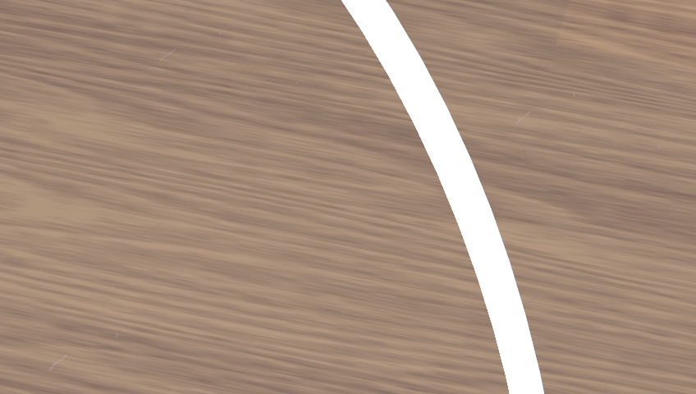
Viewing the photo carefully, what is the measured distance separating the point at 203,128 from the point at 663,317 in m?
0.48

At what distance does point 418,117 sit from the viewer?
20.47 inches

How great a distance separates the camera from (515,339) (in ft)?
1.78

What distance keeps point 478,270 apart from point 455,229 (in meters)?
1.35

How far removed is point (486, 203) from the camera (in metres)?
0.53

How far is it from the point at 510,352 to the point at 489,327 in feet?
4.20

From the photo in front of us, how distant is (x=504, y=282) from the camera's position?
535mm

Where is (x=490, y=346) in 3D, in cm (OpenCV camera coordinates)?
(12.9, 13.6, 181.1)

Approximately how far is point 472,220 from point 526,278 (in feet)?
4.37

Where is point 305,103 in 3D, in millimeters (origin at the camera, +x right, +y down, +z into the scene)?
(-42, -92, 1968)

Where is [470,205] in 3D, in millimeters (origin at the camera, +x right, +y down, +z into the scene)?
(32, 2, 525)

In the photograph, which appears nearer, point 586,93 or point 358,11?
point 358,11

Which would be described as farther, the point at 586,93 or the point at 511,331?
the point at 586,93

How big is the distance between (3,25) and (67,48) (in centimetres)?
7.5

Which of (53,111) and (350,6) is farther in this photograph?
(53,111)

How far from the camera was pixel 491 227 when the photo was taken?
1.734 ft

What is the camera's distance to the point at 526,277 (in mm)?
1852

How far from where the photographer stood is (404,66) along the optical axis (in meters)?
0.52

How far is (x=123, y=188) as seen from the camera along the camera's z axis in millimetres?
1914

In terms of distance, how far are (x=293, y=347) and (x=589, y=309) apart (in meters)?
0.27

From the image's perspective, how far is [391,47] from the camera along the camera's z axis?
20.40 inches
